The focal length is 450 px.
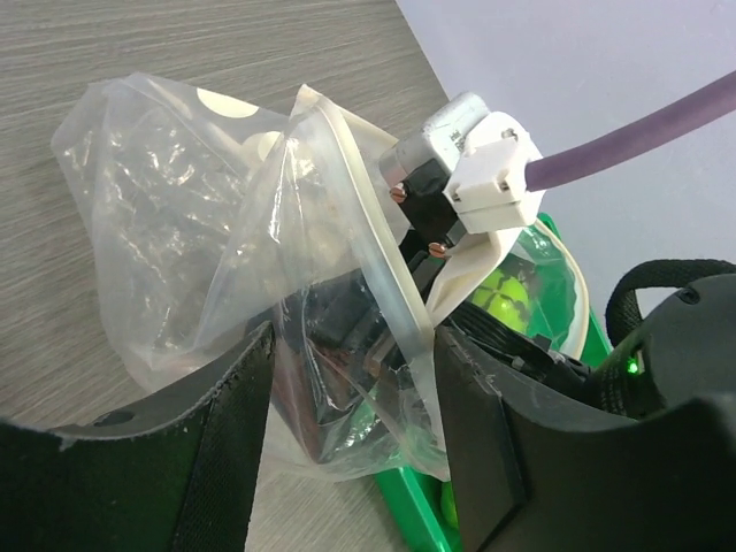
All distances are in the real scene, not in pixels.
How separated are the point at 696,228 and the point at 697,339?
1.790ft

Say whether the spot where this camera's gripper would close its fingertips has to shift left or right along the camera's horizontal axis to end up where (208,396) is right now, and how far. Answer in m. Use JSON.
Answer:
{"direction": "left", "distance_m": 0.028}

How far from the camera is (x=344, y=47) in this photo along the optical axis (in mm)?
498

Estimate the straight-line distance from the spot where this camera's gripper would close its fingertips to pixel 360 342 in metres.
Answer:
0.007

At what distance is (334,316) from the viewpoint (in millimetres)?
158

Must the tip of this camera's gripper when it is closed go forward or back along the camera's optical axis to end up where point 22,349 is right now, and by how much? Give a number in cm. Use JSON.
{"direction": "forward", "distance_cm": 11.1}

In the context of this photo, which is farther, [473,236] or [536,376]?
[536,376]

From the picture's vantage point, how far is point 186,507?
0.072 m

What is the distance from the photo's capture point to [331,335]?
15.9 cm

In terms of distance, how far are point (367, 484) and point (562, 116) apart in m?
0.492

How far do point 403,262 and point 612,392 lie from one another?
0.067 metres

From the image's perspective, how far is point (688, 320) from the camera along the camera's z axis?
10.6 centimetres

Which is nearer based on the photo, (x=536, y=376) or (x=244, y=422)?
(x=244, y=422)

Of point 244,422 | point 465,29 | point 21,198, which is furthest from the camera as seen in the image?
point 465,29

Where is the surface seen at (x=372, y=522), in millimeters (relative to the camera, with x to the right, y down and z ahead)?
(2, 203, 373)

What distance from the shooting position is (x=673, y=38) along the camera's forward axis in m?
0.471

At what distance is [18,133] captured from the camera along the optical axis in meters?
0.287

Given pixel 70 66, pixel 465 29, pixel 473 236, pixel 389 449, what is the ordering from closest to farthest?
pixel 473 236 → pixel 389 449 → pixel 70 66 → pixel 465 29

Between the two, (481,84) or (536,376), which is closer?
(536,376)

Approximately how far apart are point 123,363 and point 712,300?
30.8cm

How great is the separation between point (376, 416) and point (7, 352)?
0.226 metres

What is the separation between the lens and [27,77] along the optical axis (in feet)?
0.975

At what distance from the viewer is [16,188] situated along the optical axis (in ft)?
0.914

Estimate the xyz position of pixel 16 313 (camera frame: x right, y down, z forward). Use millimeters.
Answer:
(-208, 21, 263)

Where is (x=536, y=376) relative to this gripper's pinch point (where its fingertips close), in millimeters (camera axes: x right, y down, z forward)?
(66, 19, 19)

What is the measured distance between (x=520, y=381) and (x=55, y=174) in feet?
1.060

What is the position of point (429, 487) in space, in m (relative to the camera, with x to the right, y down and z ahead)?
(0.055, 0.190, 0.408)
